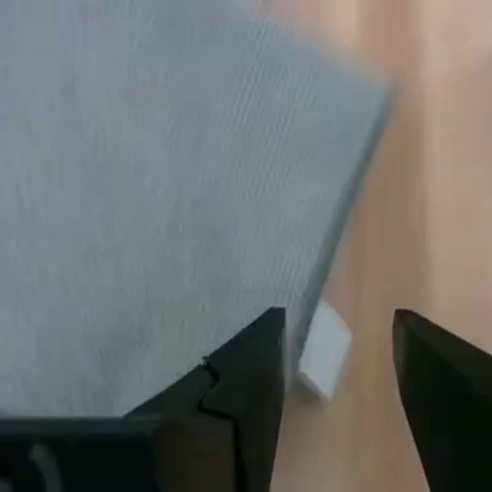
The displacement from the fingertips to the grey towel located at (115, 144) in the end-effector frame is 2.6 in left, 1.6 in up and 1.6 in forward.
